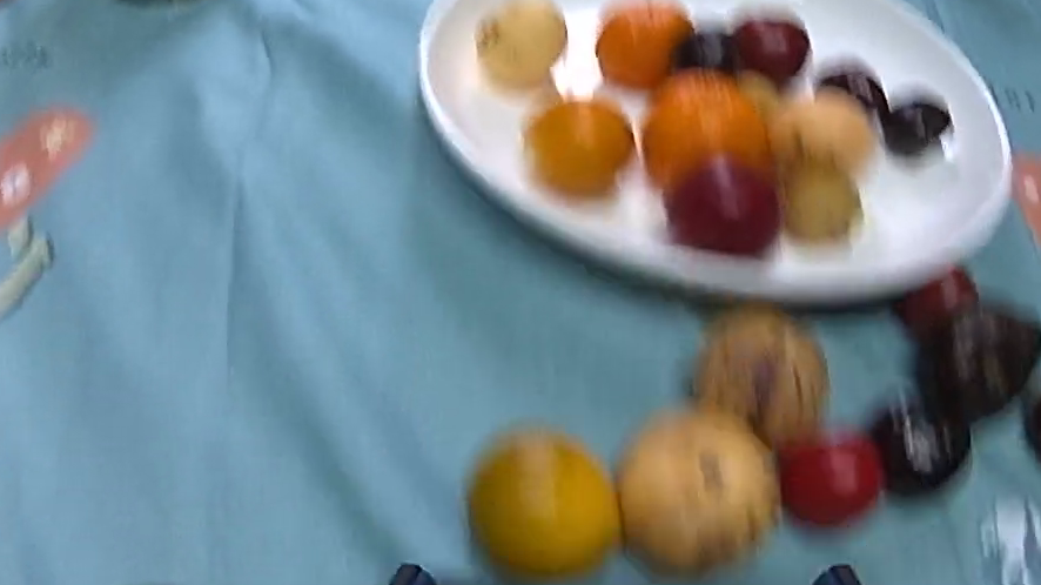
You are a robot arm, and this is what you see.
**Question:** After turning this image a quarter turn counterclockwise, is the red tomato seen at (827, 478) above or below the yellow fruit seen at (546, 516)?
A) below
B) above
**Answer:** B)

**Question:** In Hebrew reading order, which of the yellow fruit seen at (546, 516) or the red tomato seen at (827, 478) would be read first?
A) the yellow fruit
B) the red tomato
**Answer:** B)

